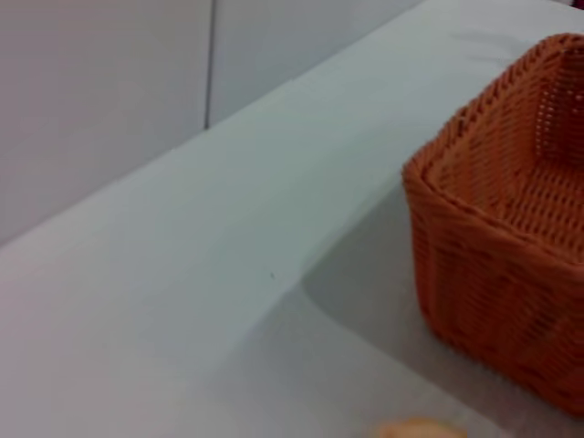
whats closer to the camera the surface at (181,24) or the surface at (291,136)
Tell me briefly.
The surface at (181,24), by the look of it.
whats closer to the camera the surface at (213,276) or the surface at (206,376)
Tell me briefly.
The surface at (206,376), by the look of it.
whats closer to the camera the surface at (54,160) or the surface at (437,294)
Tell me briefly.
The surface at (437,294), by the look of it.
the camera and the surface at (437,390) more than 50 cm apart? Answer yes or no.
no
